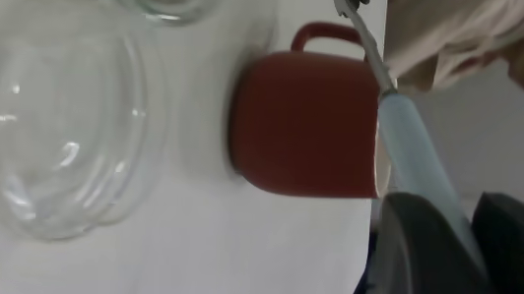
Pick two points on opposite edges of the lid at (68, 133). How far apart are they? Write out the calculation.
Actual size ≈ 7.5 cm
Endpoints: (59, 45), (79, 234)
Apparent size = √((79 - 59)² + (234 - 45)²) = 190 px
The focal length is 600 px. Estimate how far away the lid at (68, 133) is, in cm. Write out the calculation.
Distance from the camera = focal length · actual size / apparent size = 600 · 7.5 / 190 = 23.7 cm
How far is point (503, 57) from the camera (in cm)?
117.8
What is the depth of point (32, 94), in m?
0.205
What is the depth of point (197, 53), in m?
0.318
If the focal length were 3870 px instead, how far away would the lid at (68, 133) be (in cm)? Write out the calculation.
Distance from the camera = focal length · actual size / apparent size = 3870 · 7.5 / 190 = 152.8 cm
